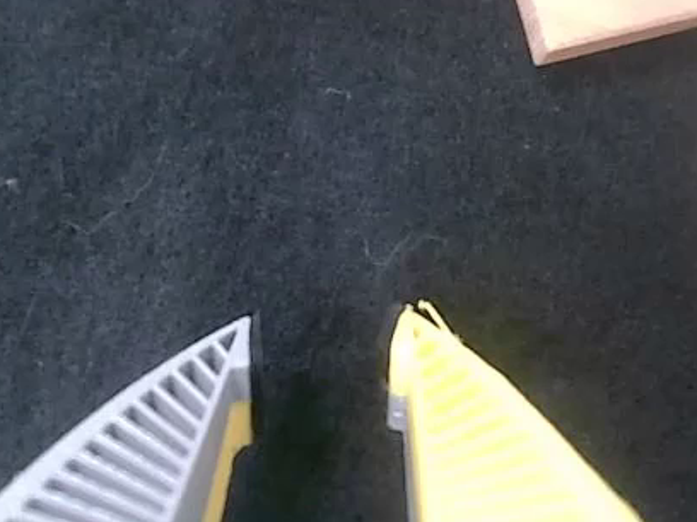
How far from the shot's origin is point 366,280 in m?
0.14

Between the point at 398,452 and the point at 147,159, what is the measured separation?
6.8 cm

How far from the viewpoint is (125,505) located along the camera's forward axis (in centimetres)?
8.7

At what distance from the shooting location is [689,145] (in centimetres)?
14.3

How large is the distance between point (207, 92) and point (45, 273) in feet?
0.14

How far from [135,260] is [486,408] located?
6.7 centimetres

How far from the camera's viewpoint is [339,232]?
13.9cm

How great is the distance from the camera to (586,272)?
0.14 m

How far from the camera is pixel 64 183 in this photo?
136 mm

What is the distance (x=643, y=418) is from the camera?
5.57 inches

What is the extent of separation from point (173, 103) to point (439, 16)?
51mm

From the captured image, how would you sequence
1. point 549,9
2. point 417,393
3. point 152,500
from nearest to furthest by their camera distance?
point 152,500 < point 417,393 < point 549,9

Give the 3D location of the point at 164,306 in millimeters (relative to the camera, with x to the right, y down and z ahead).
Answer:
(-33, 8, 137)

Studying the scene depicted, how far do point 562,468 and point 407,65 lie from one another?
7.7 centimetres

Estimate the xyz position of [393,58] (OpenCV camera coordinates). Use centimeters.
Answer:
(0.8, -3.7, 14.1)

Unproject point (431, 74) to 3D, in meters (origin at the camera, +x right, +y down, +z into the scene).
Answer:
(0.015, -0.034, 0.141)

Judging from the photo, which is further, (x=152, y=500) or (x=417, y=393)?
(x=417, y=393)

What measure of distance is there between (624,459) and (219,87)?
97mm

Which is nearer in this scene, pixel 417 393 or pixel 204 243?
pixel 417 393

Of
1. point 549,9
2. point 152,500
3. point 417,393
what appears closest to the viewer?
point 152,500

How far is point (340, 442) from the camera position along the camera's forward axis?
13.8 cm

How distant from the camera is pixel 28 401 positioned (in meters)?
0.14
